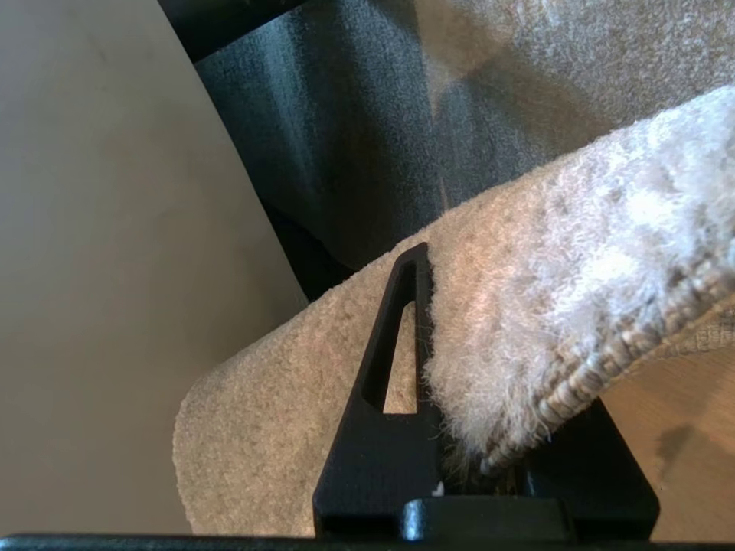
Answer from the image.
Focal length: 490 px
1. the depth at pixel (302, 137)? Give it in m. Answer in JSON.
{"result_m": 0.494}
2. Estimate the distance from the camera to pixel (159, 468). Give it in m. Answer in JSON.
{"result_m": 0.280}
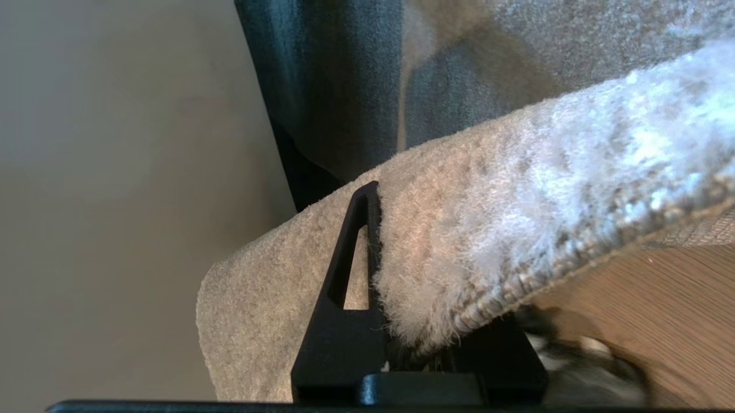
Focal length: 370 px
3. the depth at pixel (363, 136)? Give it in m. Answer in JSON.
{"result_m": 0.436}
4. Estimate the distance from the camera to pixel (341, 102). Give it in m. Answer in JSON.
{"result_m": 0.432}
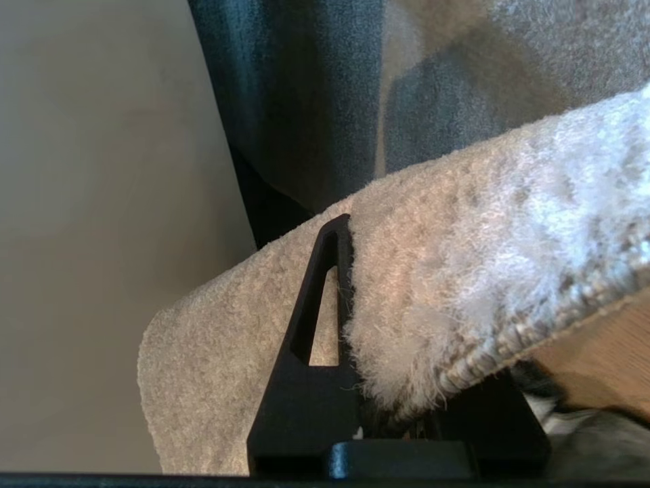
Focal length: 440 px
5. the depth at pixel (596, 357)? Give it in m. Answer in JSON.
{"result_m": 0.332}
6. Estimate the distance from the camera to pixel (269, 154). Give it in m. Answer in JSON.
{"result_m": 0.539}
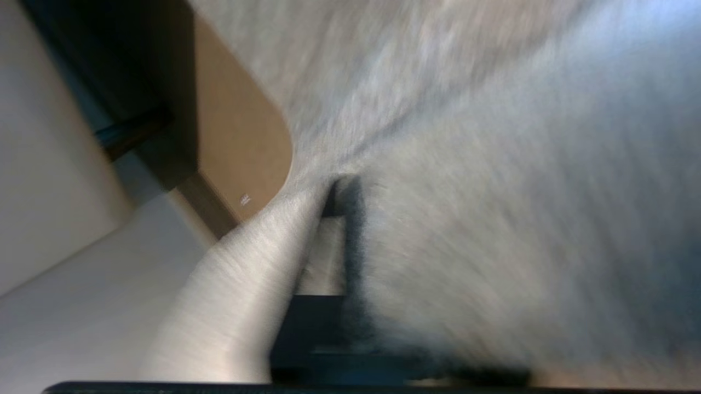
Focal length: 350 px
7. the depth at pixel (234, 214)? Give it in m. Answer in JSON.
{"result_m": 0.677}
8. Estimate the distance from the camera to pixel (33, 367). Give it in m. Answer in JSON.
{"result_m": 0.535}
